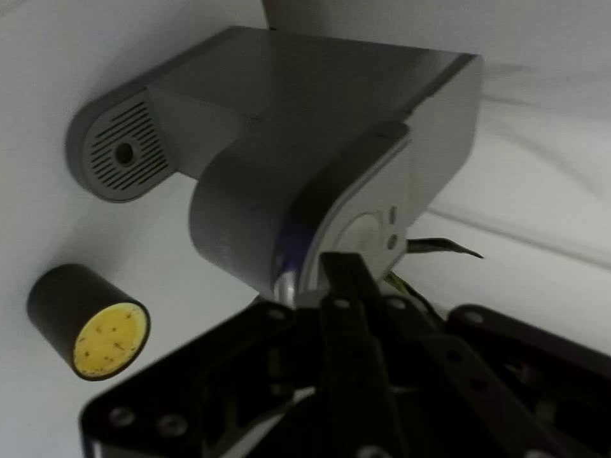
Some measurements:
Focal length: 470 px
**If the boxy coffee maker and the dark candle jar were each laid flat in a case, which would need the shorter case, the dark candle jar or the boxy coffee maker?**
the dark candle jar

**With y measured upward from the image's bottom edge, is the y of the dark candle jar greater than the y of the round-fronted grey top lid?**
no

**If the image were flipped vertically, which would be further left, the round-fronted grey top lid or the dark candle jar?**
the dark candle jar

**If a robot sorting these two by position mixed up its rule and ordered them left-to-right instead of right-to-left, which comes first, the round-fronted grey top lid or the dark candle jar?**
the dark candle jar

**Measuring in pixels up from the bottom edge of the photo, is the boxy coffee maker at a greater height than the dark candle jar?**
yes

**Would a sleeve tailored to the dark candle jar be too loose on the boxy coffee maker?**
no

